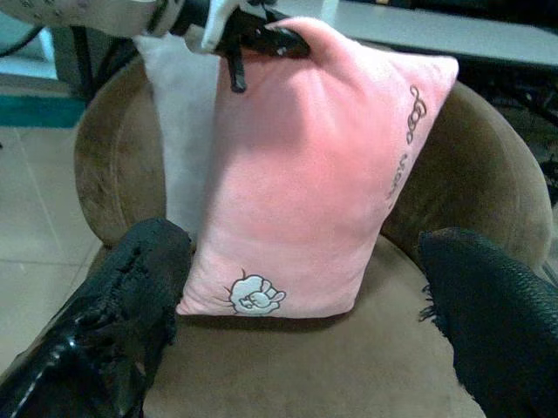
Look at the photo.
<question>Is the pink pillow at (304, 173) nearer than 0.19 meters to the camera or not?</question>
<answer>Nope.</answer>
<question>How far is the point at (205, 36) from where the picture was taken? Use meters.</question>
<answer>0.312 meters from the camera.</answer>
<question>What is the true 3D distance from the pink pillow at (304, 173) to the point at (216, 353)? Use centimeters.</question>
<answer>I'd say 28.3 centimeters.</answer>
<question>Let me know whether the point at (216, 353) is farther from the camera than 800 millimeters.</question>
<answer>Nope.</answer>
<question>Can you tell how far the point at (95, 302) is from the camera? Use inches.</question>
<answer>Somewhere near 2.5 inches.</answer>
